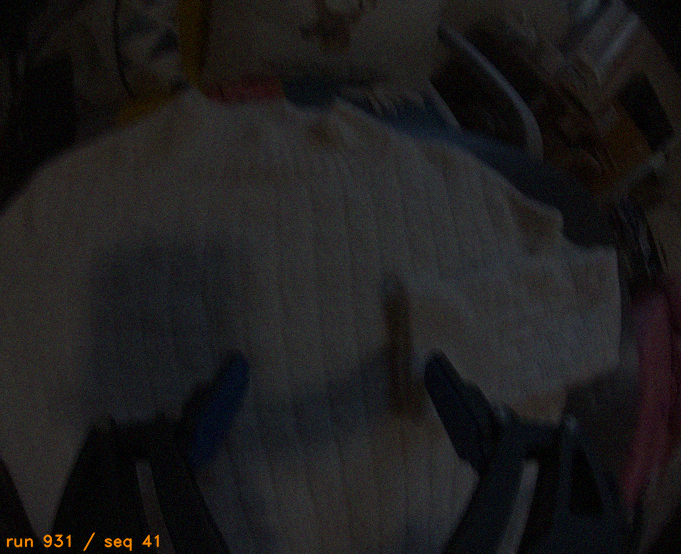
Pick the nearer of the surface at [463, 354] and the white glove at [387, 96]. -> the surface at [463, 354]
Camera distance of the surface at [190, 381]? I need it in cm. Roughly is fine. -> 10 cm
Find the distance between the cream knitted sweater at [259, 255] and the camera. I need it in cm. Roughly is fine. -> 13 cm
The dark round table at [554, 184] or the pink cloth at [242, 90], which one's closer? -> the dark round table
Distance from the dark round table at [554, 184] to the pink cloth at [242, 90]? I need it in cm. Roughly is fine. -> 55 cm
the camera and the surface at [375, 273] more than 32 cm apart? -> nope
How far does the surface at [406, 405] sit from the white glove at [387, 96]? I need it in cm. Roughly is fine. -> 59 cm
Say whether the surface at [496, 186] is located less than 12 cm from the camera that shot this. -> nope
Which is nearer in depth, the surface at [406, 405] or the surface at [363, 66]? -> the surface at [406, 405]
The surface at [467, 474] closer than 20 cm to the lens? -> yep
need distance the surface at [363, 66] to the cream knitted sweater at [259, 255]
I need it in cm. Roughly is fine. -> 54 cm
